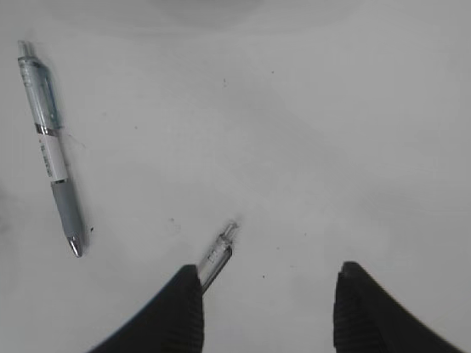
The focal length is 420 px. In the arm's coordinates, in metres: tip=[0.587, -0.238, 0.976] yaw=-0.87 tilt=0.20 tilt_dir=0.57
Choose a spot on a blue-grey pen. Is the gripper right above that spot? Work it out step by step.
Blue-grey pen: at (36, 76)
Where the gripper would land: (255, 165)
Error right in the image ≈ -0.145 m
Error up in the image ≈ 0.061 m
Image right, in the arm's axes = (cos(yaw), sin(yaw)) = (cos(-0.87), sin(-0.87)) = (0.645, -0.764)
Image up, in the arm's axes = (-sin(yaw), cos(yaw)) = (0.764, 0.645)
Move = error right × image right + error up × image up = -0.145 × (0.645, -0.764) + 0.061 × (0.764, 0.645) = (-0.047, 0.150) m
Target = tip + move = (0.587, -0.238) + (-0.047, 0.150) = (0.540, -0.088) m
Length of the move = √((-0.047)² + 0.150²) = 0.157 m
Lined up (within 0.02 m)? 0.157 ≥ 0.02, so no
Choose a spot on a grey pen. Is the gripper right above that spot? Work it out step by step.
Grey pen: at (221, 250)
Where the gripper would land: (255, 165)
Error right in the image ≈ -0.025 m
Error up in the image ≈ -0.060 m
Image right, in the arm's axes = (cos(yaw), sin(yaw)) = (cos(-0.87), sin(-0.87)) = (0.645, -0.764)
Image up, in the arm's axes = (-sin(yaw), cos(yaw)) = (0.764, 0.645)
Move = error right × image right + error up × image up = -0.025 × (0.645, -0.764) + (-0.060) × (0.764, 0.645) = (-0.062, -0.020) m
Target = tip + move = (0.587, -0.238) + (-0.062, -0.020) = (0.525, -0.258) m
Length of the move = √((-0.062)² + (-0.020)²) = 0.065 m
Lined up (within 0.02 m)? 0.065 ≥ 0.02, so no
